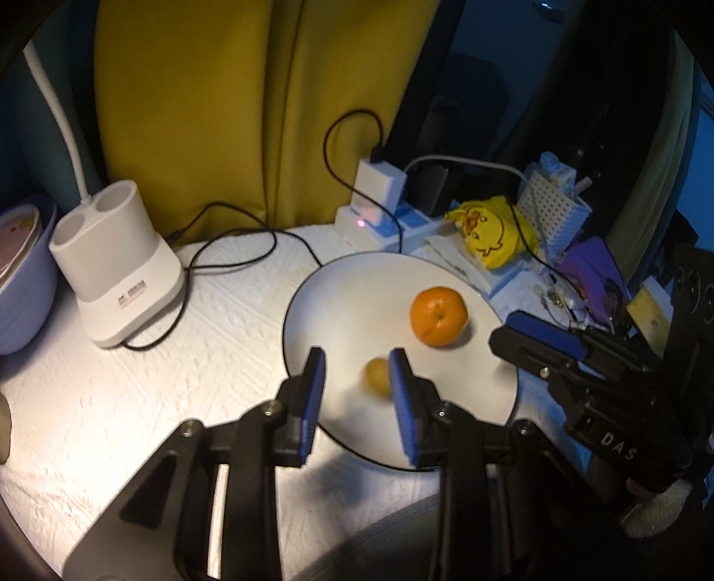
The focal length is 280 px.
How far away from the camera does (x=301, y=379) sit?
0.096 m

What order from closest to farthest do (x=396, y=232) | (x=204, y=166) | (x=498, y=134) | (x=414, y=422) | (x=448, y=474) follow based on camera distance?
1. (x=448, y=474)
2. (x=414, y=422)
3. (x=204, y=166)
4. (x=396, y=232)
5. (x=498, y=134)

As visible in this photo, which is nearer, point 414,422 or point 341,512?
point 414,422

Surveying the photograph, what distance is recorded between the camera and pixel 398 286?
9.20 inches

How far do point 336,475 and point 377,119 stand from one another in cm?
27.6

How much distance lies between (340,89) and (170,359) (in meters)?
0.244

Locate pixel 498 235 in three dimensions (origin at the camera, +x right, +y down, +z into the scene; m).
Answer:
(0.155, -0.058, 0.262)

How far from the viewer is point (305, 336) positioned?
0.178 metres

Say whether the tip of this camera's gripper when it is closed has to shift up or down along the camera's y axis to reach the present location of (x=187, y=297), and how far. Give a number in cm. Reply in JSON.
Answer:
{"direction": "up", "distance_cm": 2.8}

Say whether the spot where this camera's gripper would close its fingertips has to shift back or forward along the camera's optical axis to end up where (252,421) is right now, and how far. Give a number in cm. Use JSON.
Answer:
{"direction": "back", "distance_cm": 6.0}

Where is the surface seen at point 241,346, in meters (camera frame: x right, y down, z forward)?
(-0.081, 0.040, 0.179)

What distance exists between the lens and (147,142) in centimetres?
14.2

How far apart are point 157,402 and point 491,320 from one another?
0.263 meters

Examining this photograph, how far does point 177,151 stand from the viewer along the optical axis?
16.3 centimetres

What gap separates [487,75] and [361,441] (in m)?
0.513

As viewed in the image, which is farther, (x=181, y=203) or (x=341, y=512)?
(x=181, y=203)

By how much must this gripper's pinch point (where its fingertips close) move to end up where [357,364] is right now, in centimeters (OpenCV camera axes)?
(0.2, 1.7, 5.5)

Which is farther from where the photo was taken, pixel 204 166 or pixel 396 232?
pixel 396 232

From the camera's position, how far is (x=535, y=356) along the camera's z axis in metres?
0.116

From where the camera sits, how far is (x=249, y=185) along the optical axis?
0.228 meters

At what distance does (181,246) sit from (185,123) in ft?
0.396

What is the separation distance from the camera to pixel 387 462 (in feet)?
0.401

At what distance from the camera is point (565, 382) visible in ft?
0.307

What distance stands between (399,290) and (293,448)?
18.1 cm

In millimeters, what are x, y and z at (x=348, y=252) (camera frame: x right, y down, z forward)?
(-6, -37, 275)

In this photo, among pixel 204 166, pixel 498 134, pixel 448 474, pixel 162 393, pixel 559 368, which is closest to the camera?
pixel 448 474

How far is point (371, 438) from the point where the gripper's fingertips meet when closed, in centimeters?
5.8
